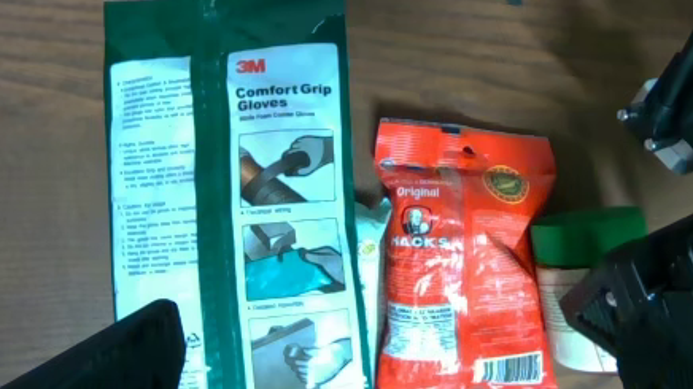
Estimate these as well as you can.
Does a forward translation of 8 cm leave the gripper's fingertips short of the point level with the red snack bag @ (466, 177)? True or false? true
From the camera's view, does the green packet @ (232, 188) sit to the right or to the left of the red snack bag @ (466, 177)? left
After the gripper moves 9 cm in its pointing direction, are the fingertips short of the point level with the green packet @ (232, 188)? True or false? true
